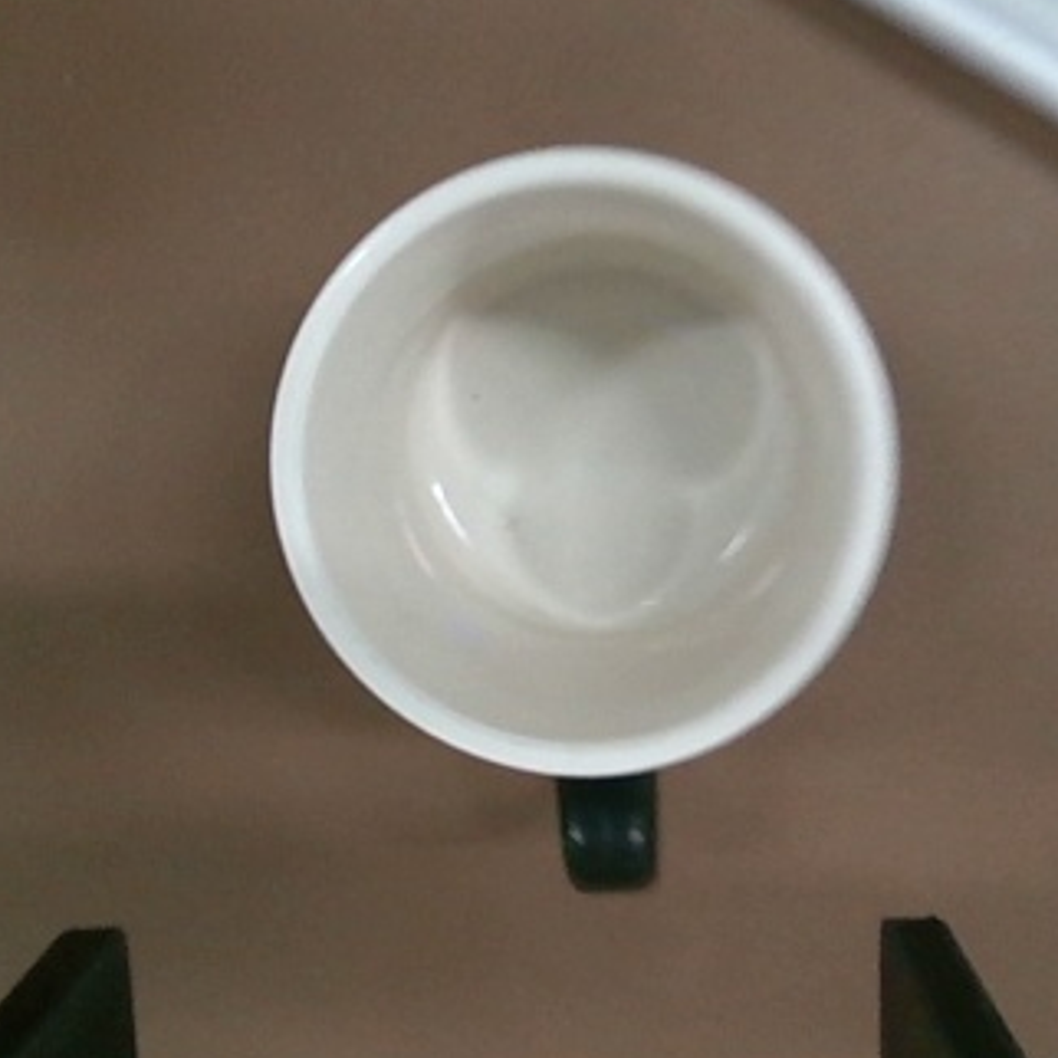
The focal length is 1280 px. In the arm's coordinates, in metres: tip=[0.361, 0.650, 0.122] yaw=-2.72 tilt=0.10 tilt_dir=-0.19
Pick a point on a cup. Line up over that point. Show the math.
Cup: pixel (583, 455)
Spot straight below the gripper: (559, 796)
Gap right in the image: about 0.002 m
Gap up in the image: about 0.058 m
Image right, in the arm's axes = (cos(yaw), sin(yaw)) = (cos(-2.72), sin(-2.72)) = (-0.912, -0.409)
Image up, in the arm's axes = (-sin(yaw), cos(yaw)) = (0.409, -0.912)
Move = gap right * image right + gap up * image up = 0.002 * (-0.912, -0.409) + 0.058 * (0.409, -0.912) = (0.022, -0.054) m
Goal = tip + move = (0.361, 0.650) + (0.022, -0.054) = (0.383, 0.596) m
Distance to move = sqrt(0.022^2 + (-0.054)^2) = 0.058 m
Lined up before moving (within 0.02 m)? 0.058 >= 0.02, so no
